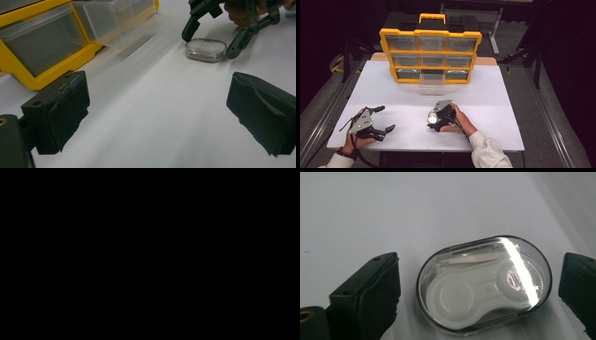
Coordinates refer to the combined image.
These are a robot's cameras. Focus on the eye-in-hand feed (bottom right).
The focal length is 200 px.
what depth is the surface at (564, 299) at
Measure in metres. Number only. 0.088
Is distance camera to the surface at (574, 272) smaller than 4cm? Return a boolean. false
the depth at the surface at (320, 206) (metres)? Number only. 0.138
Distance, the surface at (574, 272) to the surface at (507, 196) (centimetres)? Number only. 7.6
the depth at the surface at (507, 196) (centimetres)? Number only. 13.6
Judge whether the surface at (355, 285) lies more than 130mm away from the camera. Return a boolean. false
